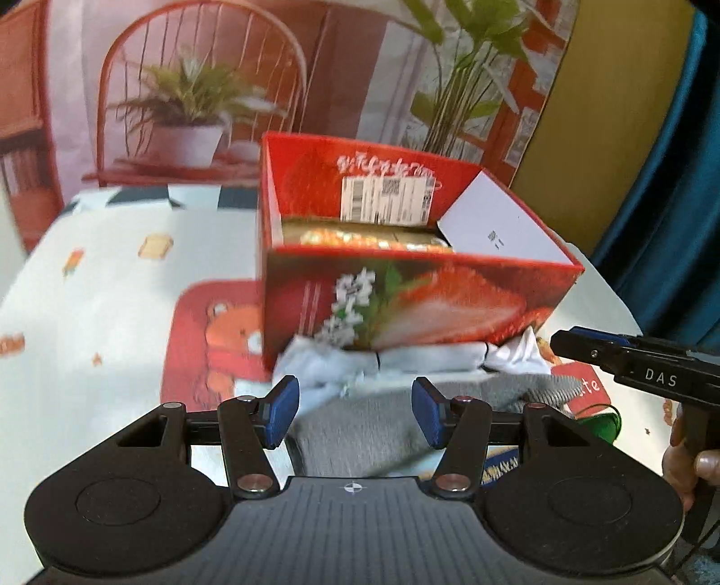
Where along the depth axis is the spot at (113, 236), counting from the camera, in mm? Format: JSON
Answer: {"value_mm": 329}
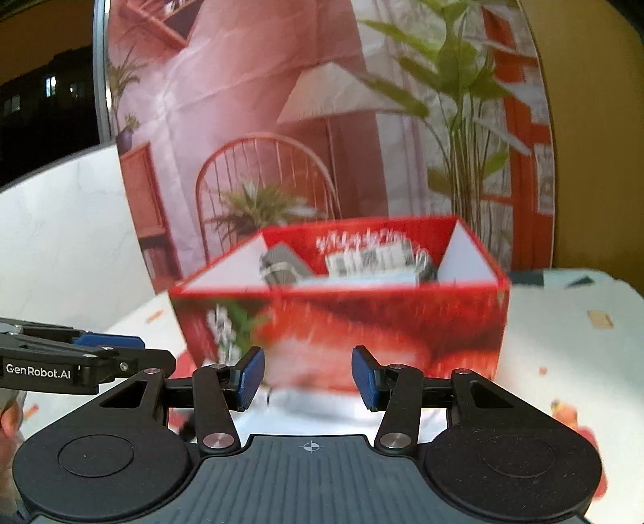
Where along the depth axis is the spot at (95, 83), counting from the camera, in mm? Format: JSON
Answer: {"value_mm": 1053}
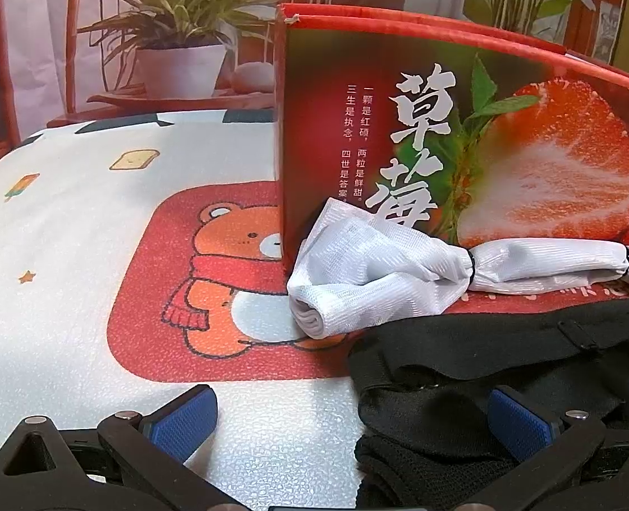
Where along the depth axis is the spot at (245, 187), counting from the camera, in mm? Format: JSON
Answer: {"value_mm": 305}
